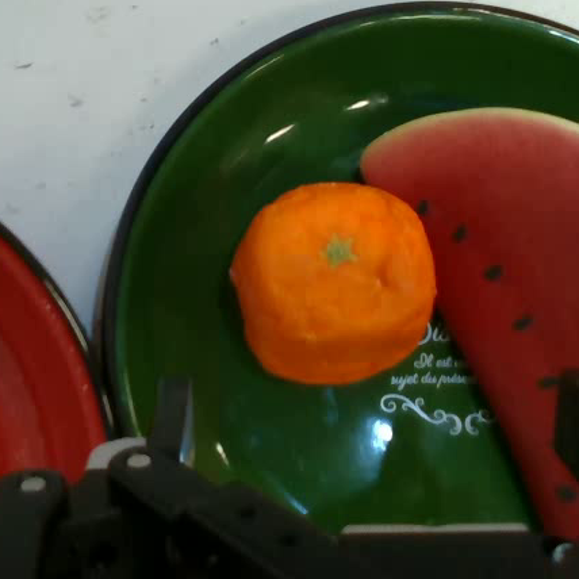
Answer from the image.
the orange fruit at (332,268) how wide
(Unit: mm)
60
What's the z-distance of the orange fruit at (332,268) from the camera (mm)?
237
